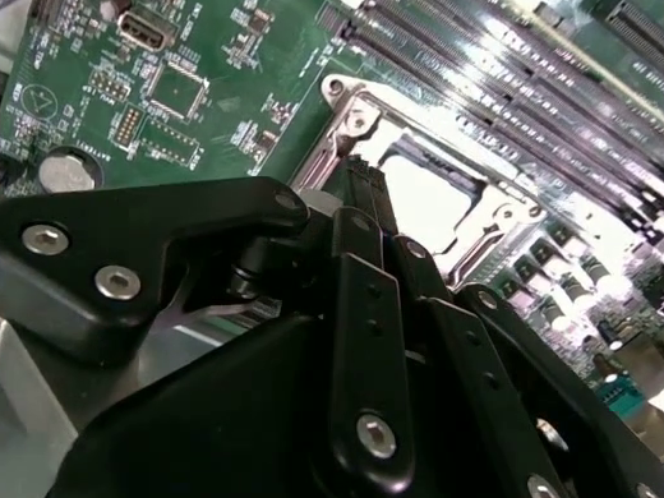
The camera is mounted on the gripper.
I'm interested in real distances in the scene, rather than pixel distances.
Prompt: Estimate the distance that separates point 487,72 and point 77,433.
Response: About 6.2 in

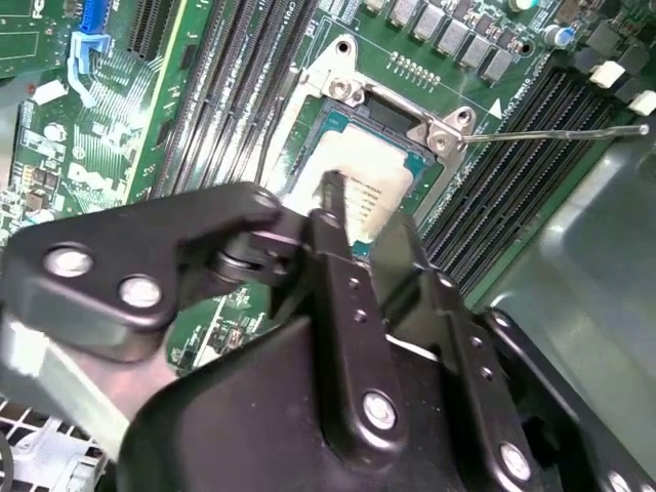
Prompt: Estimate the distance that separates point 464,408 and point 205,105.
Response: About 5.6 in

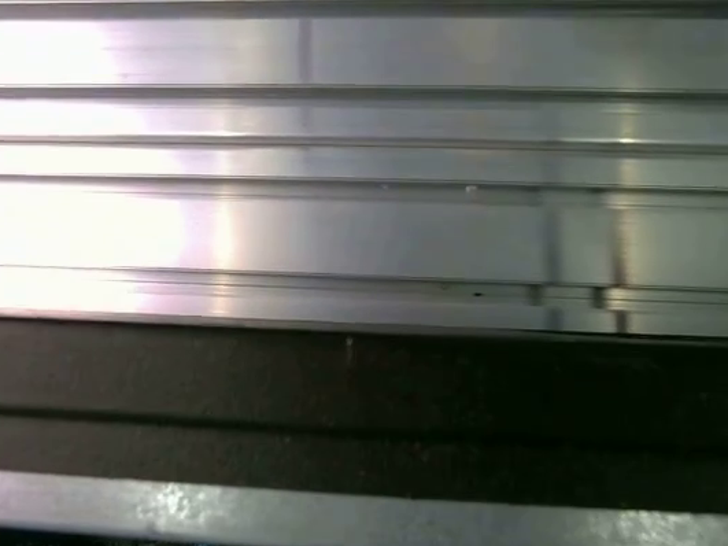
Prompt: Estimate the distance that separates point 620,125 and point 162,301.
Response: About 6.8 in

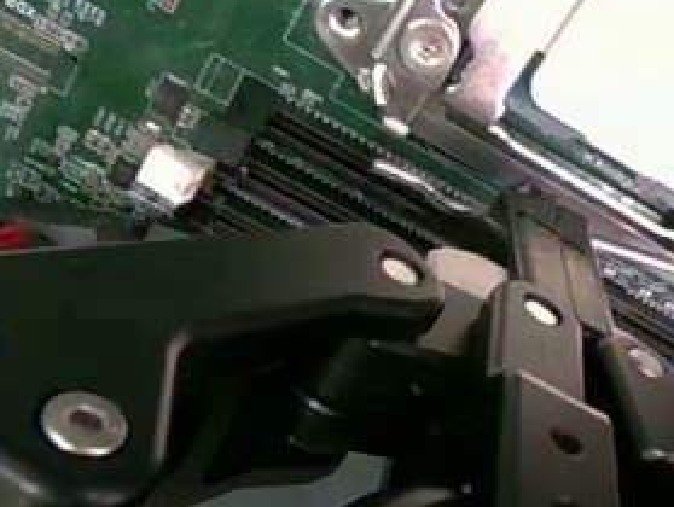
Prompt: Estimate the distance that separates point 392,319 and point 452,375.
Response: About 0.4 in

